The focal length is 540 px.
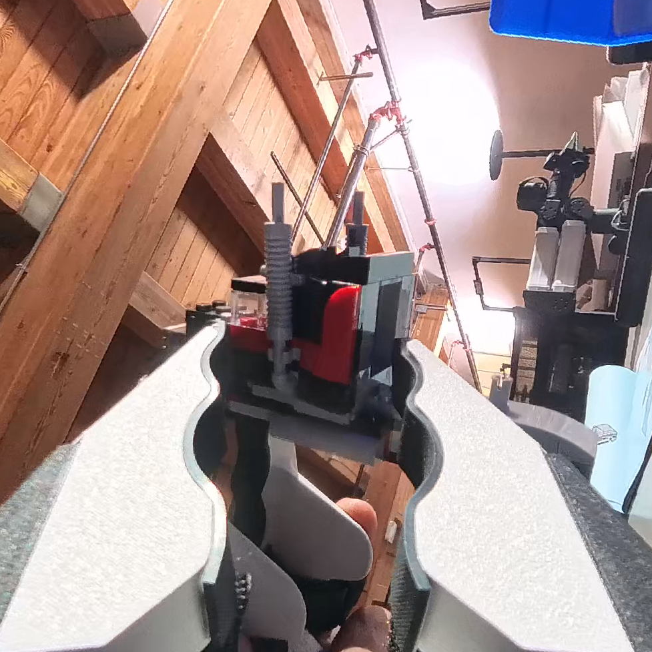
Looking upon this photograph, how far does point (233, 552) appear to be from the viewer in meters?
0.152

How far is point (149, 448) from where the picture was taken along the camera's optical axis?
9.0 cm

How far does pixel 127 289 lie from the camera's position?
2.441 meters

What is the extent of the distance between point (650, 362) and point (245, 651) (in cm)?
34.3

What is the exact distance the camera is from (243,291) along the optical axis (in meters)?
0.148

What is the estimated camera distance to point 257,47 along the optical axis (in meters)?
4.290

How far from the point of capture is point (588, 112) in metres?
4.440

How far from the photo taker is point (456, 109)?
15.883 ft

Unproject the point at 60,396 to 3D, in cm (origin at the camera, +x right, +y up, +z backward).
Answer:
(-110.0, -30.2, -217.4)

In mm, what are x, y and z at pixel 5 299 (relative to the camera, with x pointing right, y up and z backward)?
(-1372, 96, -2290)

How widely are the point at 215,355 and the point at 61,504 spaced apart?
0.051m

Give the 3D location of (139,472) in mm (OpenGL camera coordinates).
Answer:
(-31, -24, -84)

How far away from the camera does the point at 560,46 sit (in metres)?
4.089

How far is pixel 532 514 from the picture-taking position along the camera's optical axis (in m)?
0.079

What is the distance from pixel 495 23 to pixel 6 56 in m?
2.990
